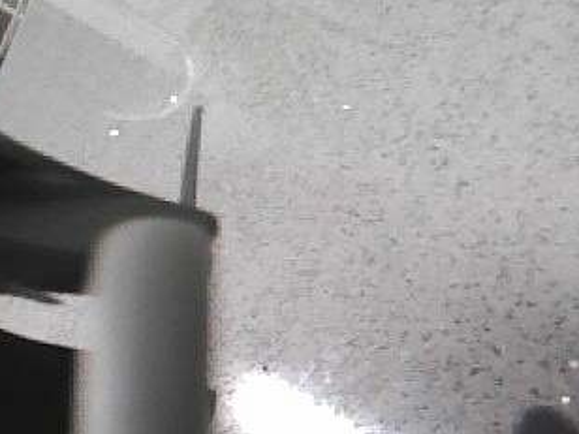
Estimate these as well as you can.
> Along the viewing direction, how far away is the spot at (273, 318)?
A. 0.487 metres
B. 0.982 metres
A.
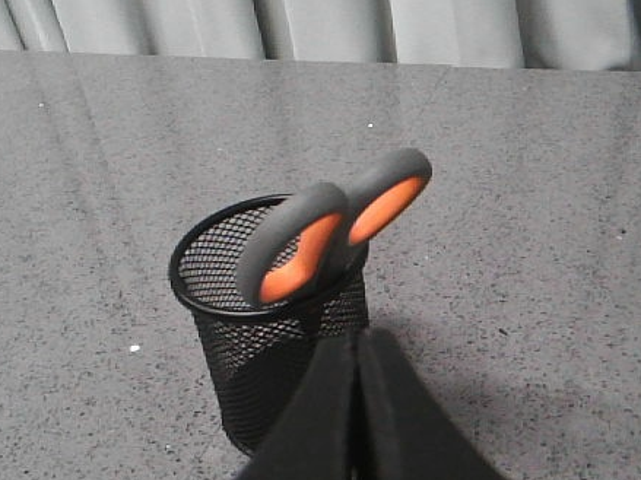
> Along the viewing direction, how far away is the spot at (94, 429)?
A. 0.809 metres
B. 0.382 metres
B.
